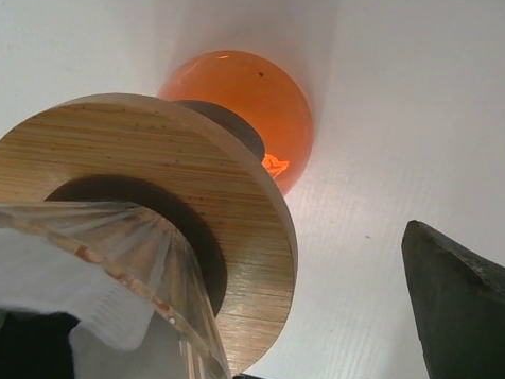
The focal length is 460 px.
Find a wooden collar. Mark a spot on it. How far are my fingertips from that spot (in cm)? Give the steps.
Where the fingertips would meet: pixel (285, 229), depth ≈ 14.9 cm
Wooden collar: pixel (155, 152), depth ≈ 11.8 cm
Ahead = object depth - fingertip depth = 11.8 - 14.9 = -3.1 cm
Right of the fingertips ≈ -3.3 cm
Down from the fingertips ≈ -2.3 cm
Distance = √(ahead² + right² + down²) = √((-3.1)² + (-3.3)² + (-2.3)²) = 5.1 cm
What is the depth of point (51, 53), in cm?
25.9
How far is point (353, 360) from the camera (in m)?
0.327
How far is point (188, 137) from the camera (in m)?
0.115
